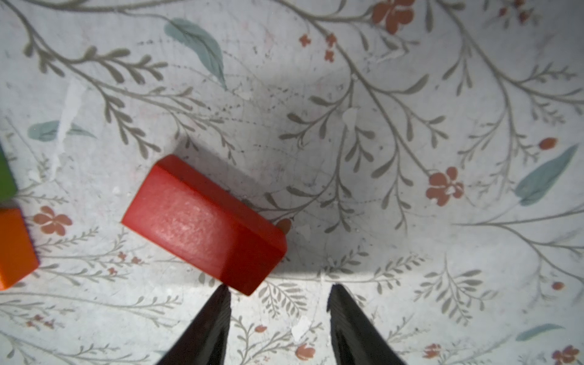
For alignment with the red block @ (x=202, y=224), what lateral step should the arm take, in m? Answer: left 0.032
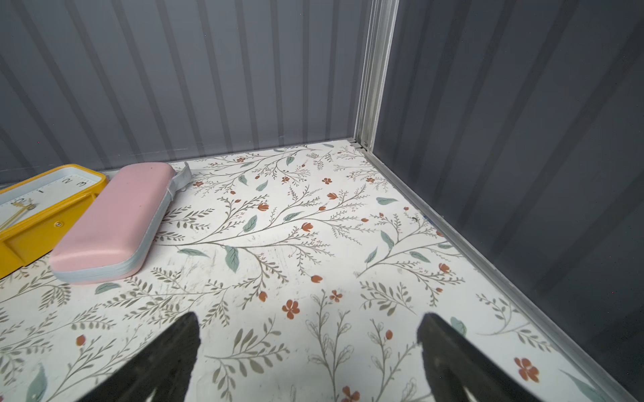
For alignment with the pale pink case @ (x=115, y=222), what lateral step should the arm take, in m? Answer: left 0.211
